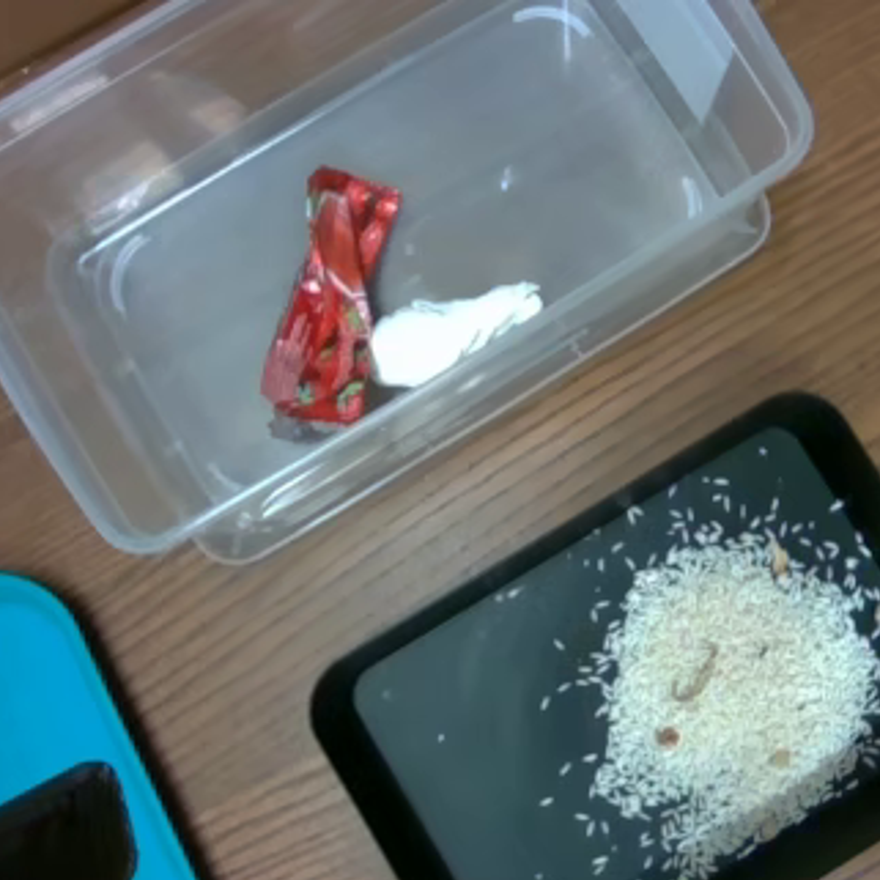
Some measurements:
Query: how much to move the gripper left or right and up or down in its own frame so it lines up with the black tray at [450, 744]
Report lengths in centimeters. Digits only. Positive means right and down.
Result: (-4.8, 21.3)
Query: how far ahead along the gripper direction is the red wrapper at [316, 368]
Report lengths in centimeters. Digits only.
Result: 31.2
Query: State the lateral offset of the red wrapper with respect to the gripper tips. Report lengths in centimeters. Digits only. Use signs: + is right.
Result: -10.6
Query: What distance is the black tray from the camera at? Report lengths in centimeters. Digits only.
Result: 42.1
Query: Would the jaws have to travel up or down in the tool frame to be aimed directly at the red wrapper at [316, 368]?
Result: down
